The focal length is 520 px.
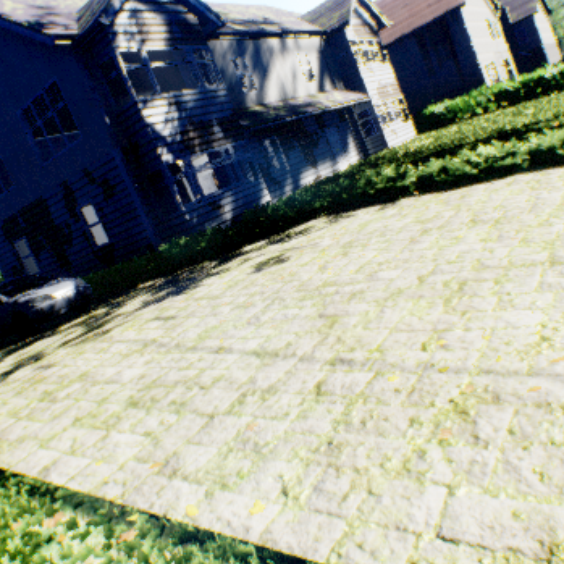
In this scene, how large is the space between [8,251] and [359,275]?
1827cm

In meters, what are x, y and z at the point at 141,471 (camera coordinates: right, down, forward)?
(-1.10, 1.45, 4.13)

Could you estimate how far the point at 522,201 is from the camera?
850cm

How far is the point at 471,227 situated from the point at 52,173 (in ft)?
47.4

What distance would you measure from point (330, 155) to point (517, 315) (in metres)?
20.6

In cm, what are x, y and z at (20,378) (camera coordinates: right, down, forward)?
(-400, 145, 789)

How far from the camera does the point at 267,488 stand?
3450 millimetres

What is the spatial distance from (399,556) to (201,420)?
7.73 ft

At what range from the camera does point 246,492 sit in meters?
3.49

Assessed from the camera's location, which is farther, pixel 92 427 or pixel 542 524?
pixel 92 427

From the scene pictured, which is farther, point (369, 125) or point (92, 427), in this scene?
point (369, 125)

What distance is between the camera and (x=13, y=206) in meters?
19.3

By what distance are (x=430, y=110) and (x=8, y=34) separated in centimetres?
2584

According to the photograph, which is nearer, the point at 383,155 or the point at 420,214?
the point at 420,214

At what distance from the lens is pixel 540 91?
29889 mm

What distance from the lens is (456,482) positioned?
118 inches

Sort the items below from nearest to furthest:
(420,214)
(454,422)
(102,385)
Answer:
(454,422), (102,385), (420,214)

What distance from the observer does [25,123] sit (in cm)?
1714

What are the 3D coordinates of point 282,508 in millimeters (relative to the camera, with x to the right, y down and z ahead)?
(-8, 1339, 3234)

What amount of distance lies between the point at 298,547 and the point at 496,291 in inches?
136

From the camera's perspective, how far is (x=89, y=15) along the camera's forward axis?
48.7ft

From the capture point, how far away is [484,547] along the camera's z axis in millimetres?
2557

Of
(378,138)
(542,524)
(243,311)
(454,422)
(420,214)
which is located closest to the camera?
(542,524)
